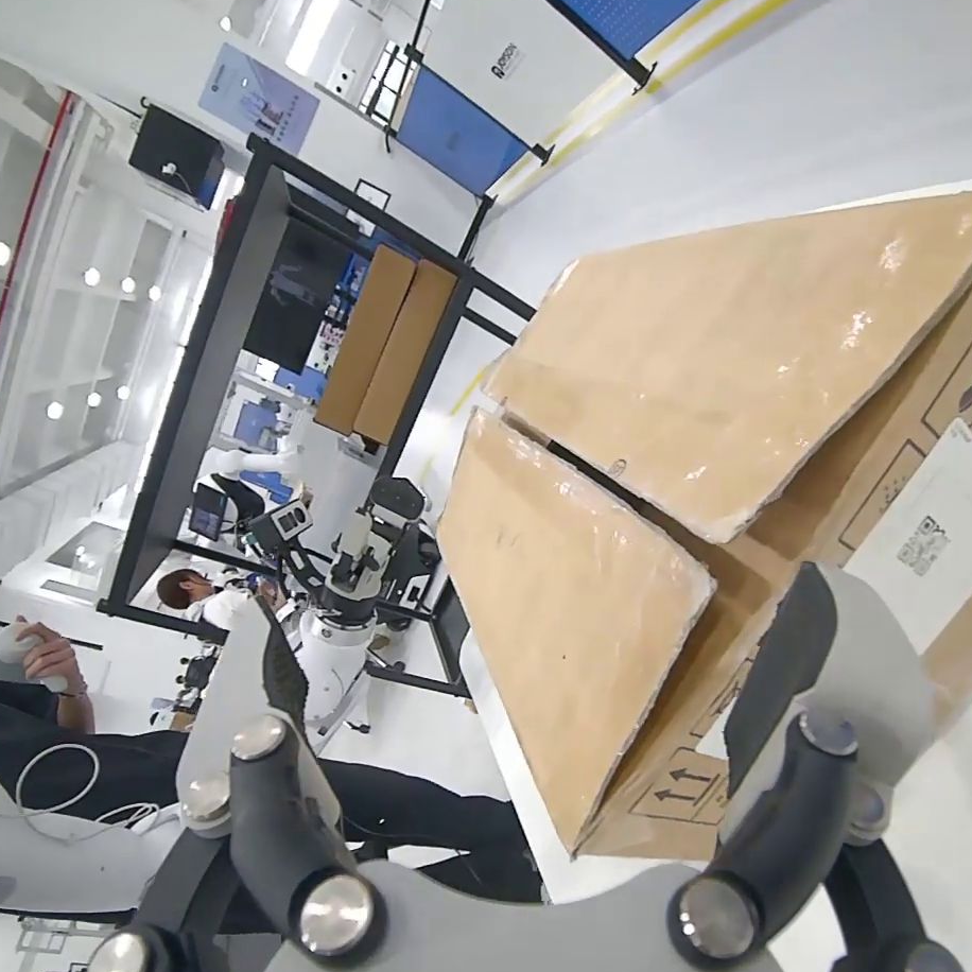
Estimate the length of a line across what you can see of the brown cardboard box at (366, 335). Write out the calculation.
Real span ≈ 29.7 cm
Edges: (331, 428), (399, 252)
Span in pixels = √((399 − 331)² + (428 − 252)²) = 189 px
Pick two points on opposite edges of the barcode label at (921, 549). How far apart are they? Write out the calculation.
Real span ≈ 1.7 cm
Edges: (908, 567), (939, 526)
Span in pixels = √((939 − 908)² + (567 − 526)²) = 51 px
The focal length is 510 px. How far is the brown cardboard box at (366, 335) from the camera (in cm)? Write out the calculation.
Depth = focal length × real span ÷ span in pixels = 510 × 29.7 ÷ 189 = 80.1 cm
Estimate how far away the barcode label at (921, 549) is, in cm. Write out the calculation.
Depth = focal length × real span ÷ span in pixels = 510 × 1.7 ÷ 51 = 17.0 cm
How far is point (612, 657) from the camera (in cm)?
19.2
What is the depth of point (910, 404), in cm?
13.5
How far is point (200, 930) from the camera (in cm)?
7.0
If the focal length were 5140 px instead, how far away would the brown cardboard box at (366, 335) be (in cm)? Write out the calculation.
Depth = focal length × real span ÷ span in pixels = 5140 × 29.7 ÷ 189 = 807.7 cm
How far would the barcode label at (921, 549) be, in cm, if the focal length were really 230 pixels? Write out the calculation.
Depth = focal length × real span ÷ span in pixels = 230 × 1.7 ÷ 51 = 7.7 cm
